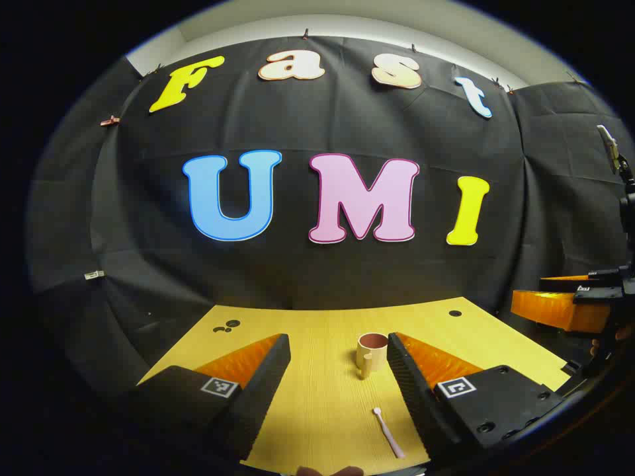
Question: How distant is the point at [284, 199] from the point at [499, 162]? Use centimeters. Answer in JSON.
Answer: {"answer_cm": 82.0}

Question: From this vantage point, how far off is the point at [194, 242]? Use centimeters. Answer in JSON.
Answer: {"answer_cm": 61.8}

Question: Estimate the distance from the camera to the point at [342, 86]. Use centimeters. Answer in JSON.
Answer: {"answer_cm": 49.8}

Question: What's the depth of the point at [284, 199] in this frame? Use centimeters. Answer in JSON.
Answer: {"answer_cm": 60.7}

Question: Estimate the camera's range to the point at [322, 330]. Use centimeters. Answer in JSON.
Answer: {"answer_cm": 61.4}

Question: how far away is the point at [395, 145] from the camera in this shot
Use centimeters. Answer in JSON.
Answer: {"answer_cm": 55.6}

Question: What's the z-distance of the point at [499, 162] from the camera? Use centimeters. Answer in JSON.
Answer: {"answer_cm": 53.8}

